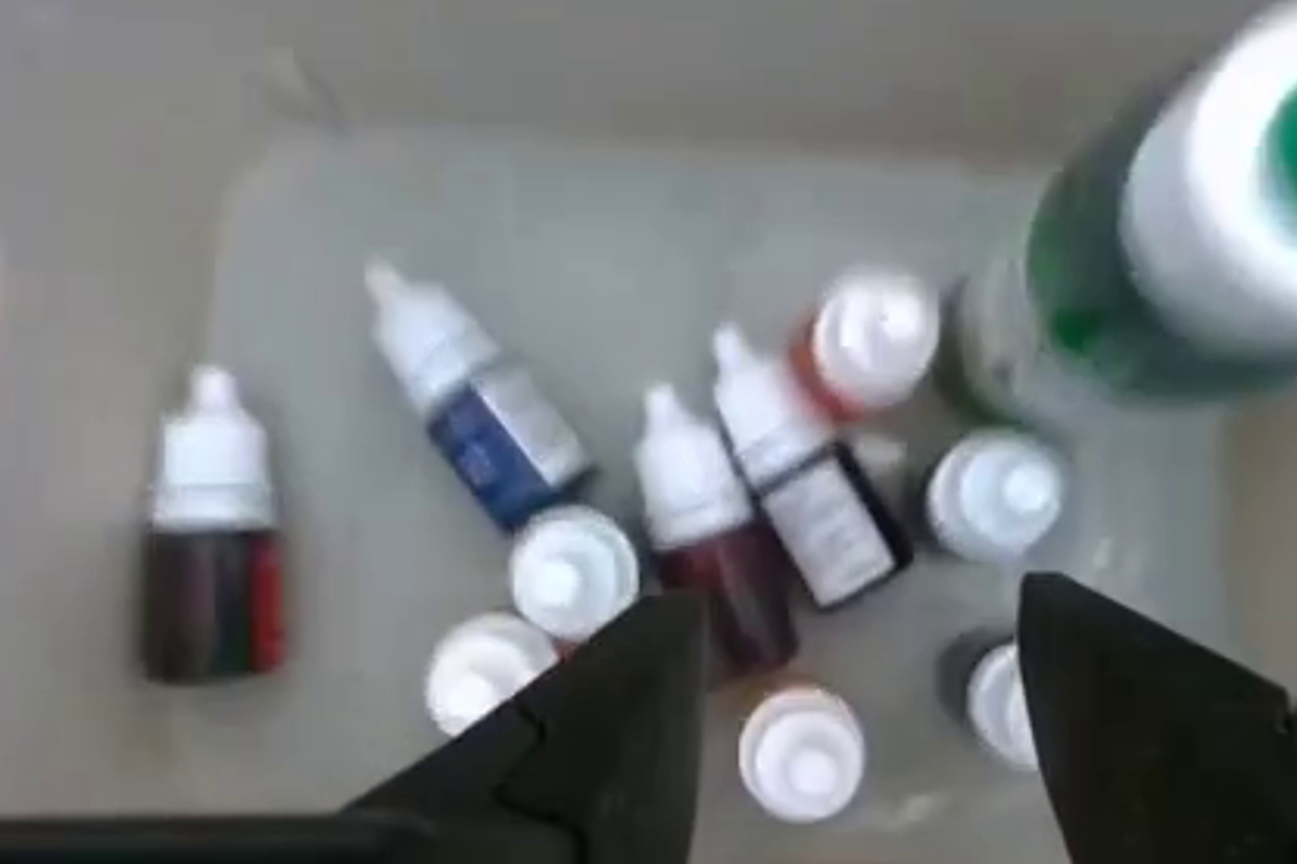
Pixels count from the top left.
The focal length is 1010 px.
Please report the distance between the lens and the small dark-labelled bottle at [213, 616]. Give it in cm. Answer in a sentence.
The small dark-labelled bottle at [213, 616] lies at roughly 15.4 centimeters from the camera.

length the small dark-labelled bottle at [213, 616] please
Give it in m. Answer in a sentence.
Measured end to end, the small dark-labelled bottle at [213, 616] is approximately 0.050 meters.

